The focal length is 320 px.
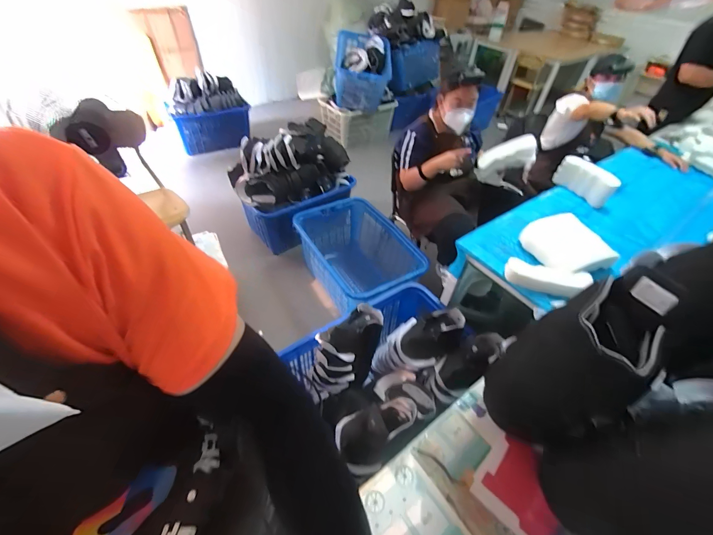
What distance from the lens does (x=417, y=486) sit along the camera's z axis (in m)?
0.673

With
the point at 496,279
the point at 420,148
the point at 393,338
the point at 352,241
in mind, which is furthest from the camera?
the point at 352,241

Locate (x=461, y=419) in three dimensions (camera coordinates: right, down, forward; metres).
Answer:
(0.254, 0.367, 0.777)

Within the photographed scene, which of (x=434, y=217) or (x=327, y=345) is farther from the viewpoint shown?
(x=434, y=217)

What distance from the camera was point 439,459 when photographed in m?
0.717

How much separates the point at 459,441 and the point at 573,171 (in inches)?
54.78

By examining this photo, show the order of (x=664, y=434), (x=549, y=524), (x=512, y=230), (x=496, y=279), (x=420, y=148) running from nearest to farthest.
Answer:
(x=664, y=434)
(x=549, y=524)
(x=496, y=279)
(x=512, y=230)
(x=420, y=148)

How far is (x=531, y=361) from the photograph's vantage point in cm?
76.1

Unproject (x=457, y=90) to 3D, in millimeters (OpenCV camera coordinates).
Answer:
(461, -811, 1465)

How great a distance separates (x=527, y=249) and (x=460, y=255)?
0.260m

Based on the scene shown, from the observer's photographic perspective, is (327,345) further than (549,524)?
Yes

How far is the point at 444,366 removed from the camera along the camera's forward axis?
1.212 m

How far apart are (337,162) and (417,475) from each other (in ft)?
5.816

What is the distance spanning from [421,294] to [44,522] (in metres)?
1.395

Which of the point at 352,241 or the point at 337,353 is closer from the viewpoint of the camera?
the point at 337,353

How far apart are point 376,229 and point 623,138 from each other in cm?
177.3

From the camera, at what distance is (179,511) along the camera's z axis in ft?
1.015

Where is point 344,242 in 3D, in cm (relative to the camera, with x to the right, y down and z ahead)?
(-7.9, -16.5, 207.9)

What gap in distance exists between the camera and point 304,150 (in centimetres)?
196.9

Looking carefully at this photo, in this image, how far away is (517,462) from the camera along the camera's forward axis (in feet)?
2.358

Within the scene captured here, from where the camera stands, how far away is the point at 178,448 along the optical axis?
29.9cm

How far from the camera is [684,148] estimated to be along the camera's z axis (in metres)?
1.929

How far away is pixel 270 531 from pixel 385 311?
1.036 m
